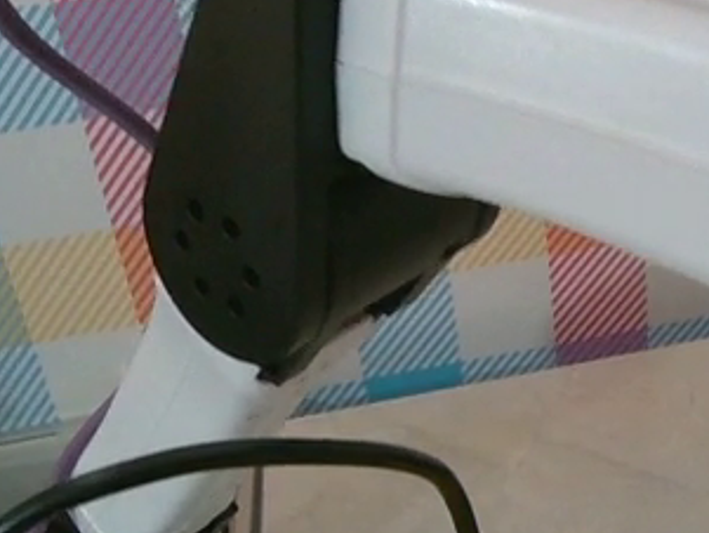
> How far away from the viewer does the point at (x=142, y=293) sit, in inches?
About 30.4 in from the camera.
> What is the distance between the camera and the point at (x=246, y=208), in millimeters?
220 mm, roughly.
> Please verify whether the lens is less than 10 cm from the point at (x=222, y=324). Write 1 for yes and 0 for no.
0
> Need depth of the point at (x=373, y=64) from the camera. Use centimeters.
It's roughly 19.4 cm from the lens.
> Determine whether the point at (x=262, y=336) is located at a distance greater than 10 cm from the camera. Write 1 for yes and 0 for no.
1
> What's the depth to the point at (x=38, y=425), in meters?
0.806 m or so.
